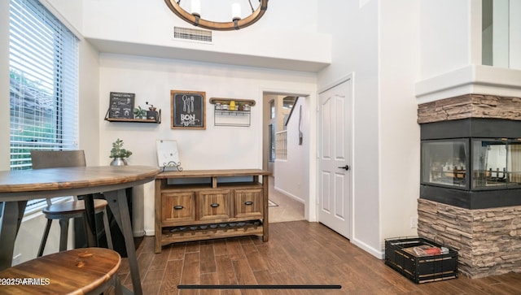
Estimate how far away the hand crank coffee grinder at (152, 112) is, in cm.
313.5
